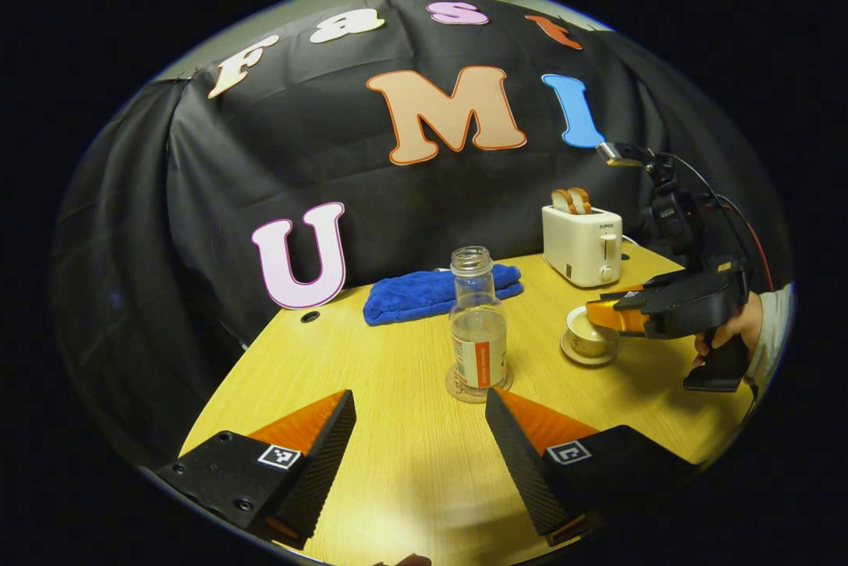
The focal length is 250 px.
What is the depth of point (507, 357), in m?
0.332
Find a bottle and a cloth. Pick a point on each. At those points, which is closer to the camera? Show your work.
Bottle: at (478, 327), depth ≈ 22.9 cm
Cloth: at (419, 292), depth ≈ 52.2 cm
Depths: 22.9 < 52.2
Closer to the camera: bottle
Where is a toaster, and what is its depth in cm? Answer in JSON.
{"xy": [583, 244], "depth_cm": 40.2}
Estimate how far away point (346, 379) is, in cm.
35.3
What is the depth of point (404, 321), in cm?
48.6
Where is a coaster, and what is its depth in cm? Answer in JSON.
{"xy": [458, 391], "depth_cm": 29.0}
